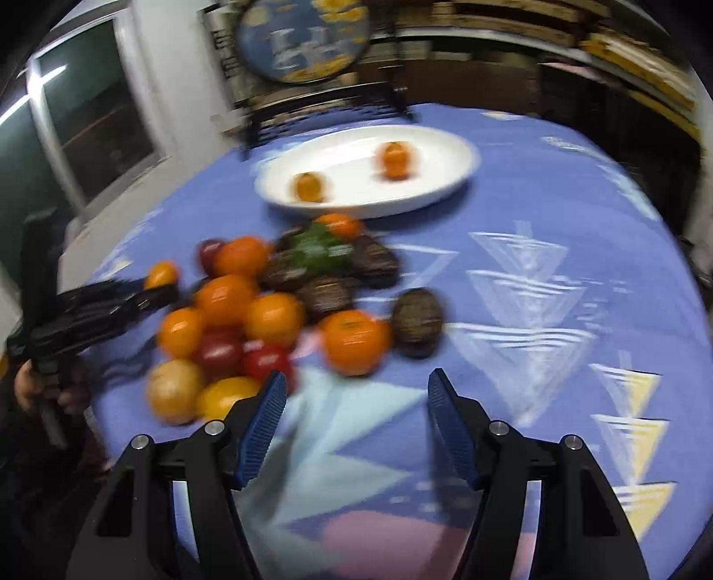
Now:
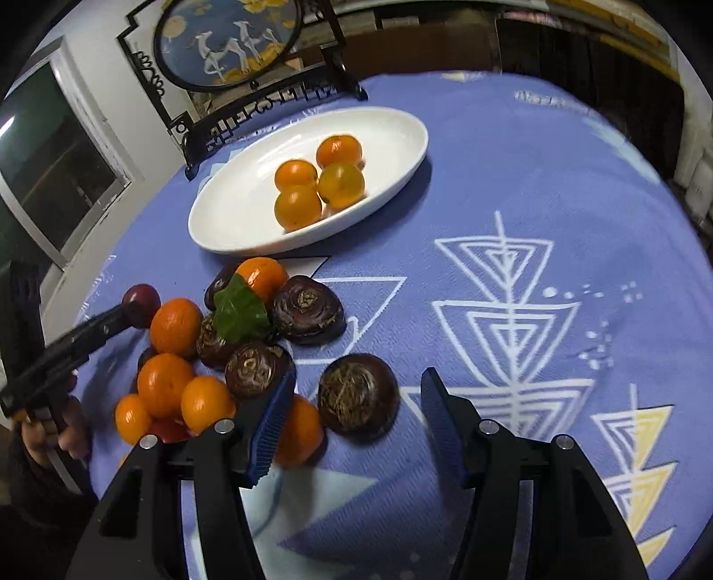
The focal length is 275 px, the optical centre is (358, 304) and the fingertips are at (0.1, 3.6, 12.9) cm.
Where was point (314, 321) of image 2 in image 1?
[379, 266]
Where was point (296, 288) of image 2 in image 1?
[365, 242]
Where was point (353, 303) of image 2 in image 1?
[405, 263]
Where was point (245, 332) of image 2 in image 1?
[320, 266]
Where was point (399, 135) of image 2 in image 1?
[449, 151]
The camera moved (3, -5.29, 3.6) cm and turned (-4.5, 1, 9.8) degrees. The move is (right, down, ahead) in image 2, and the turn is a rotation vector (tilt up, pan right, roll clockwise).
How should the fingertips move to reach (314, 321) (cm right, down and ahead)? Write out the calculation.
Match in image 1: (379, 266)
Lens distortion: small
Without the rotation = (379, 266) rotated by (4.5, -1, -9.8) degrees = (366, 241)
Disparity in y = 241 - 321 = -80 px
Pixels from centre = 241 - 304 = -63 px
Depth = (focal length * move down - pixels from centre * move ahead) / disparity = (275 * (-5.29) - (-63) * 3.6) / (-80) = (-1454.75 - (-226.8)) / (-80) = -1227.95 / (-80) = 15.3 cm
Right of the camera = (x - centre x) * depth / focal length = (314 - 358) * 15.3 / 275 = -2.4 cm
Down from the camera = (y - centre y) * depth / focal length = (321 - 304) * 15.3 / 275 = 0.9 cm
From the fingertips = (right, down, depth) - fingertips = (-2.4, 0.9, 15.3) - (0.1, 3.6, 12.9) = (-2.5, -2.7, 2.4) cm
Would the fingertips close on that exact spot? no
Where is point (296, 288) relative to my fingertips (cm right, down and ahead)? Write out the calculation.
Match in image 1: (365, 242)
Lens distortion: small
Without the rotation = (365, 242) rotated by (4.5, -1, -9.8) degrees = (348, 219)
Disparity in y = 219 - 288 = -69 px
Pixels from centre = 219 - 304 = -85 px
Depth = (focal length * move down - pixels from centre * move ahead) / disparity = (275 * (-5.29) - (-85) * 3.6) / (-69) = (-1454.75 - (-306)) / (-69) = -1148.75 / (-69) = 16.6 cm
Right of the camera = (x - centre x) * depth / focal length = (296 - 358) * 16.6 / 275 = -3.7 cm
Down from the camera = (y - centre y) * depth / focal length = (288 - 304) * 16.6 / 275 = -1.0 cm
From the fingertips = (right, down, depth) - fingertips = (-3.7, -1.0, 16.6) - (0.1, 3.6, 12.9) = (-3.8, -4.6, 3.7) cm
Would the fingertips close on that exact spot? no
